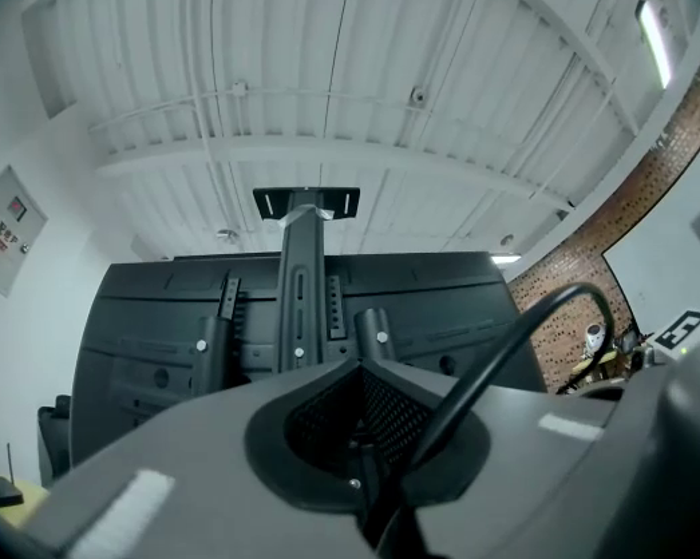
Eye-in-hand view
- How much distance separates the camera from the point at <202, 236> in m?
- Around 1.94 m.
- How much distance separates the camera from the point at <352, 125> in m?
- Around 1.20 m.
- How much distance separates the camera from the point at <400, 337> in m?
- Around 0.29 m.
- How much distance separates the camera from the point at <428, 162> in m?
- Around 1.38 m.
